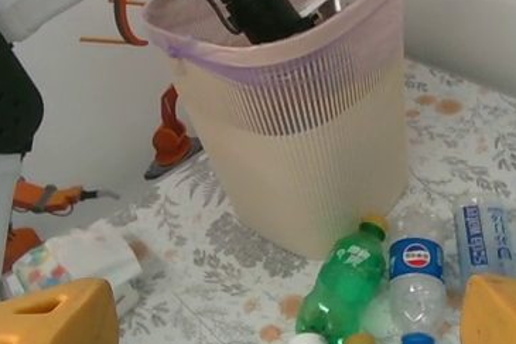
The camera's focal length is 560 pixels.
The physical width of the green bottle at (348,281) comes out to 6 centimetres.
